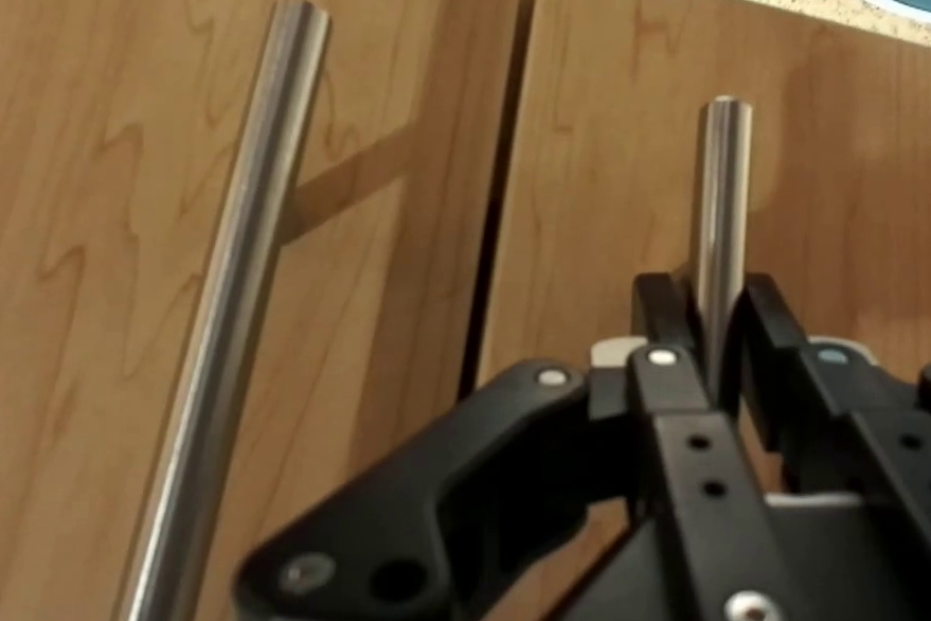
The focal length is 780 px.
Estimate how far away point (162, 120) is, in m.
0.175
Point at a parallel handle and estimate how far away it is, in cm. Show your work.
Location: (234, 298)
Edges: (197, 316), (256, 330)
Size in the image = sqrt((256 - 197)^2 + (330 - 316)^2) = 61 px
Real size ≈ 1.1 cm
Depth = focal length * real size / size in the image = 780 * 1.1 / 61 = 14.1 cm
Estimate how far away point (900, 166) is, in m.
0.219
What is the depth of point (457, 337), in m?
0.180
